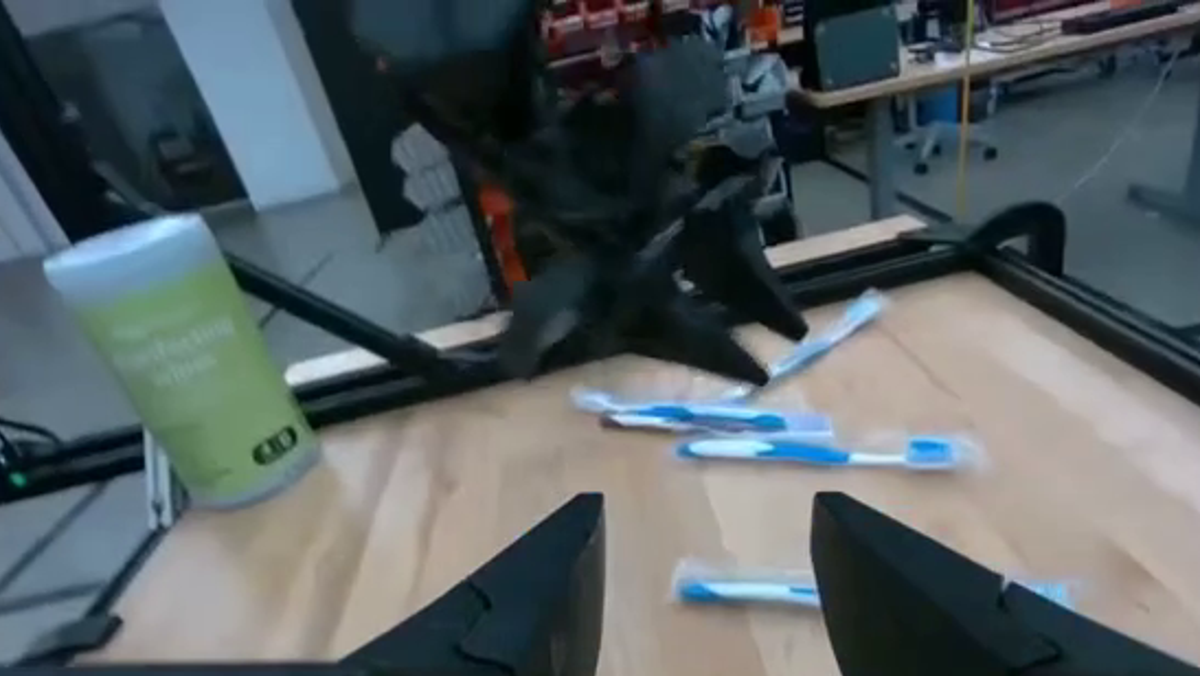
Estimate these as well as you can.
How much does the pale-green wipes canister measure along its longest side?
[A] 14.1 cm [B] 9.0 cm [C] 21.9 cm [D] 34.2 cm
C
